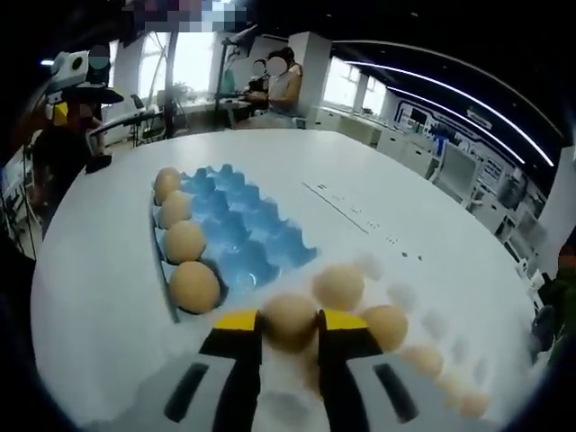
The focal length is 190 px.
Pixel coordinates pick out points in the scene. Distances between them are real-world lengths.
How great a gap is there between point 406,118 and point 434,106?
1.402 meters

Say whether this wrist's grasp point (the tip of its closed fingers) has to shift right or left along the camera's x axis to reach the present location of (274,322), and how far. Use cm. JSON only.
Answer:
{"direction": "left", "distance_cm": 2.1}

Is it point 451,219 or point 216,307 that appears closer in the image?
point 216,307

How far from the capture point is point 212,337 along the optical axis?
0.070 m

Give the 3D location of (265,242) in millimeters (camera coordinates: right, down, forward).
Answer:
(-25, 20, 183)

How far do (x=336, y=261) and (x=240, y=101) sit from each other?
2.214 m

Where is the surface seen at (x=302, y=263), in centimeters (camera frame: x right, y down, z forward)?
(1.2, 3.9, 17.5)

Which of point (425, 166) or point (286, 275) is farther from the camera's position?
point (425, 166)

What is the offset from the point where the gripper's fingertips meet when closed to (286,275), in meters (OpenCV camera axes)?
(-0.015, -0.009, 0.030)

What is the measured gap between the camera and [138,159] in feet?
1.212

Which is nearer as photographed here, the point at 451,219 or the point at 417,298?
the point at 417,298

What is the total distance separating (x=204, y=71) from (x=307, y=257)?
15.475 feet

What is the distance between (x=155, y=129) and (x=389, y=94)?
7663 mm

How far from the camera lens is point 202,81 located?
299.9cm

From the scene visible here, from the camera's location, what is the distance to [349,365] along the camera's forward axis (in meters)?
0.051

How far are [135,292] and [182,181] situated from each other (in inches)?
6.77

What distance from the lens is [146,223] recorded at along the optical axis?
0.211 m

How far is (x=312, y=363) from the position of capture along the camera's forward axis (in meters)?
0.102

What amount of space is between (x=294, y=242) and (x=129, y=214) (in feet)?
0.850

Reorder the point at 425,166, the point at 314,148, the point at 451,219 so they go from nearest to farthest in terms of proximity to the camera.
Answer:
the point at 451,219 → the point at 314,148 → the point at 425,166

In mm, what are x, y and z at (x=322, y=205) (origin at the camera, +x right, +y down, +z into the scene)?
(55, -28, 318)

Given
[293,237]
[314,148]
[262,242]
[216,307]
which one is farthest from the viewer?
[314,148]

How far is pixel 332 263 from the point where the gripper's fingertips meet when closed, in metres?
0.058

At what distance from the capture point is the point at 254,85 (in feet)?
6.934

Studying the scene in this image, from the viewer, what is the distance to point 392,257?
9.55 inches

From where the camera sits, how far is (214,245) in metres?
0.169

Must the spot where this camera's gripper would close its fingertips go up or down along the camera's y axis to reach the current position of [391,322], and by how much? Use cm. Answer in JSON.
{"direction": "down", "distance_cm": 1.9}
